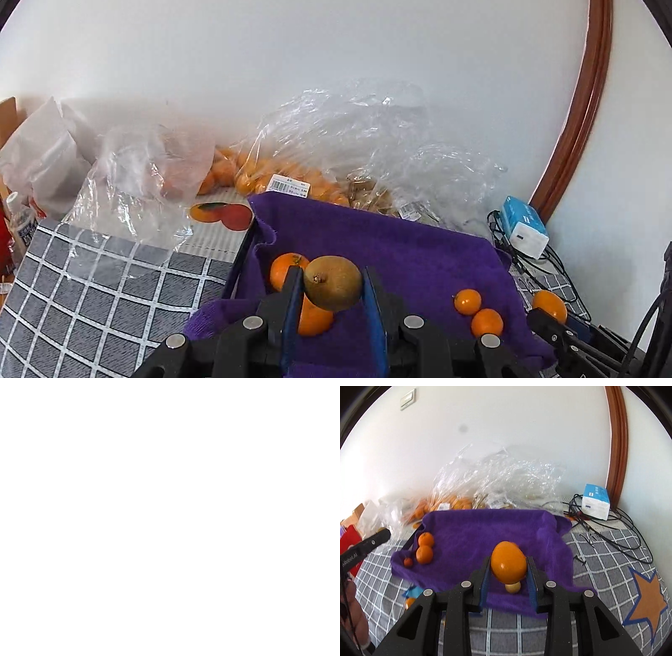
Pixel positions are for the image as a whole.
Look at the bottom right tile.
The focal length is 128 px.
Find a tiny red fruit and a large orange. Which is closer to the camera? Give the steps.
Tiny red fruit: at (407, 562), depth ≈ 20.9 cm
Large orange: at (508, 564), depth ≈ 9.9 cm
Compare the depths: 9.9 < 20.9
Closer: large orange
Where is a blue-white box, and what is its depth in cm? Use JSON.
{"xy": [595, 504], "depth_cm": 29.3}
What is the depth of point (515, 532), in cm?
28.6
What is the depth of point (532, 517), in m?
0.293
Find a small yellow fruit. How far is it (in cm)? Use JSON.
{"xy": [512, 587], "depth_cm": 16.9}
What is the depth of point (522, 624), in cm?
14.0
